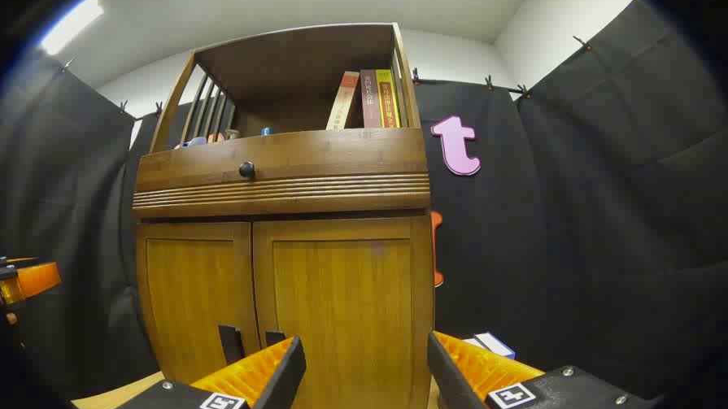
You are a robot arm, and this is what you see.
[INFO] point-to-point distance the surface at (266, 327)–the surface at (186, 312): 16.4 cm.
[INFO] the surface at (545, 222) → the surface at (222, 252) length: 114.4 cm.
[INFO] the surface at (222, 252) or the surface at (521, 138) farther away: The surface at (521, 138).
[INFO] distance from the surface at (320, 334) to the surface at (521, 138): 120.1 cm.
